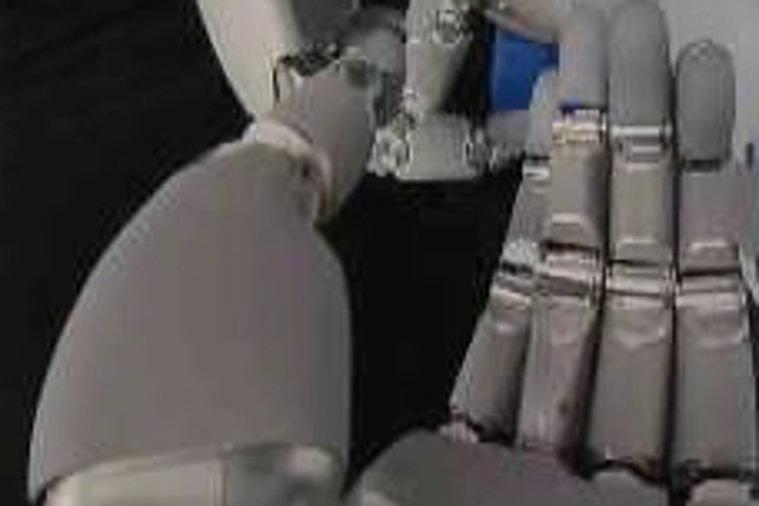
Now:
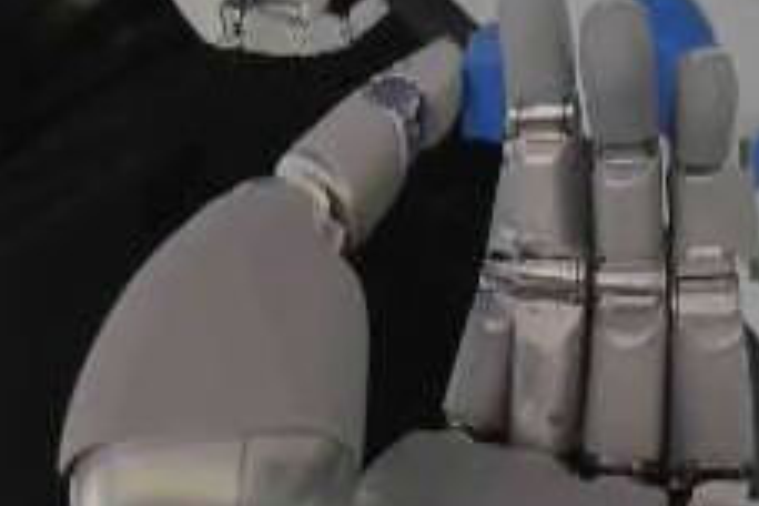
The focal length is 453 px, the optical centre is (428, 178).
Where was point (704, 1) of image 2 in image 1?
out of view
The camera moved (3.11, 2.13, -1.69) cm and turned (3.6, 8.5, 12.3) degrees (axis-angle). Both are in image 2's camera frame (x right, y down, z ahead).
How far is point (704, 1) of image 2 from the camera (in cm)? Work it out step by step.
Same point in image 1: out of view, so can't triangulate
Depth ≈ 16.9 cm
